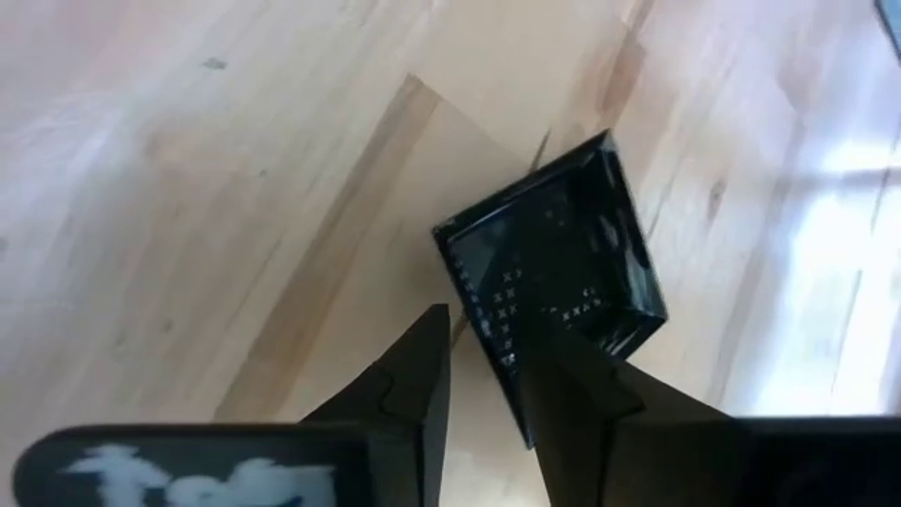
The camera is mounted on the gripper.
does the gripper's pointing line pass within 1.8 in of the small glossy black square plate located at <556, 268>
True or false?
True.
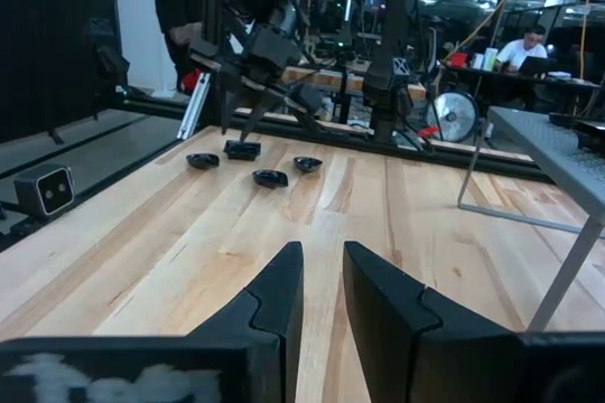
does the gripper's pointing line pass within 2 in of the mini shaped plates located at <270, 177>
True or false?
False.
